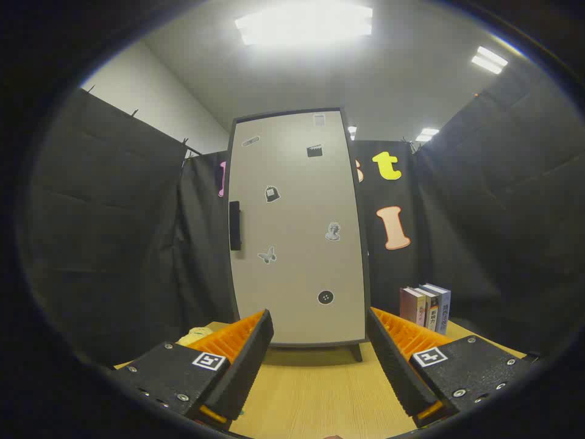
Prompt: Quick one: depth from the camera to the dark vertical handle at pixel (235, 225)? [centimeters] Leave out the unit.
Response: 48.4

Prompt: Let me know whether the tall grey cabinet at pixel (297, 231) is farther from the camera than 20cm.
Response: yes

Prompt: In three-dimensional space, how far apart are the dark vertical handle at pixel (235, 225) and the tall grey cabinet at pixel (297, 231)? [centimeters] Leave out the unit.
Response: 15.9

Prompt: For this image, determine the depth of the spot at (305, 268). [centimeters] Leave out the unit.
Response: 45.0

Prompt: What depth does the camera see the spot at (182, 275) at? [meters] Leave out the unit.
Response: 1.143

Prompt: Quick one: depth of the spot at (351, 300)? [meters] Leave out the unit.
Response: 0.415

